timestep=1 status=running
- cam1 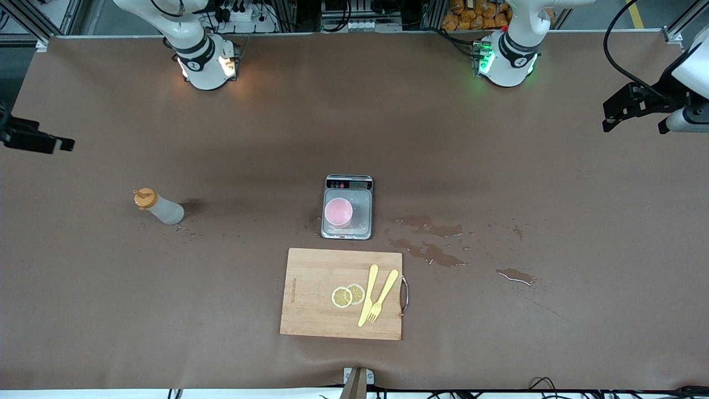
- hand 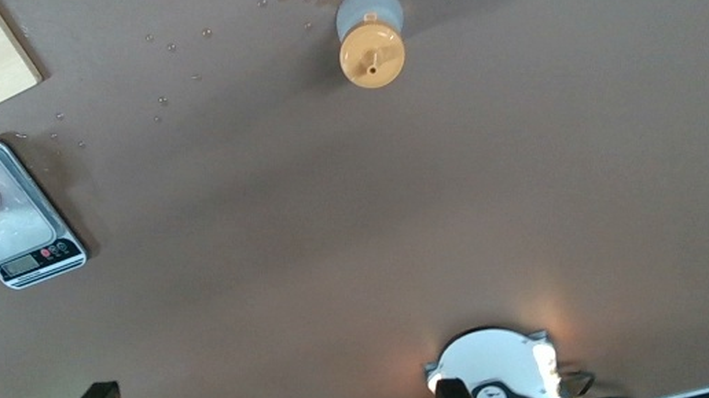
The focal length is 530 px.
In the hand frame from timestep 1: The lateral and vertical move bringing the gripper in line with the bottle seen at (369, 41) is 0.06 m right and 0.15 m up.
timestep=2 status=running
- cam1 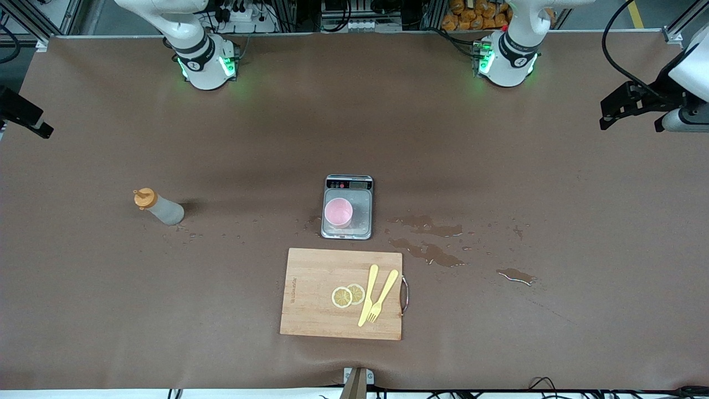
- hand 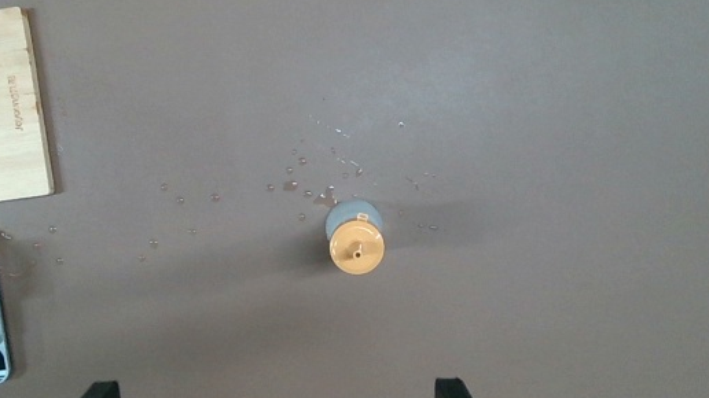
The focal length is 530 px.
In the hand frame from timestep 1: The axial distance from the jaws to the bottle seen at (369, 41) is 0.28 m.
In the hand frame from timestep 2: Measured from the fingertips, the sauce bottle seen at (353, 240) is 0.35 m away.
